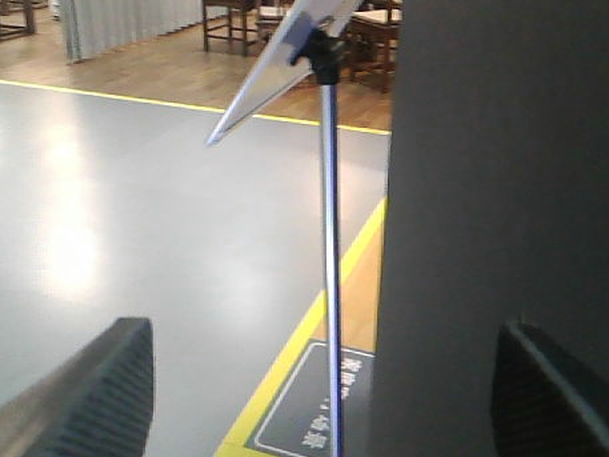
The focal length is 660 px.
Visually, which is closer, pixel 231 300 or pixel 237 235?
pixel 231 300

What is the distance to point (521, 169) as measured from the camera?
1.323 ft

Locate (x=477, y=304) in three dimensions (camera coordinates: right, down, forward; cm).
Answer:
(12.0, 5.2, 45.8)

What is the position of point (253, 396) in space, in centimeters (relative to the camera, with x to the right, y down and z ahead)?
(-12.9, 43.2, 174.5)

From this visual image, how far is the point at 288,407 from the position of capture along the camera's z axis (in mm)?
1703

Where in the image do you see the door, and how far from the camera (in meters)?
(571, 171), 0.388 meters

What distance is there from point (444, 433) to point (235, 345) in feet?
4.799

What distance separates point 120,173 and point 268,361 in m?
1.642

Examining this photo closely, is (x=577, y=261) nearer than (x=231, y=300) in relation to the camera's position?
Yes

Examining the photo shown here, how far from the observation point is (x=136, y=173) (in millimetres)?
3178

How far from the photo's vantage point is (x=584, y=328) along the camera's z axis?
421 mm

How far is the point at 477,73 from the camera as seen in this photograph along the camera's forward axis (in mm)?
396

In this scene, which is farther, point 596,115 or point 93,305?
point 93,305

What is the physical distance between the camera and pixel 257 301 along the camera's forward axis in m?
2.150

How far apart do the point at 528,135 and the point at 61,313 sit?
6.433 ft

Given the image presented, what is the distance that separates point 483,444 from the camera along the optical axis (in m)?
0.505

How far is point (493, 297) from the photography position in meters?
0.450

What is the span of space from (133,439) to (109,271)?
2326 mm
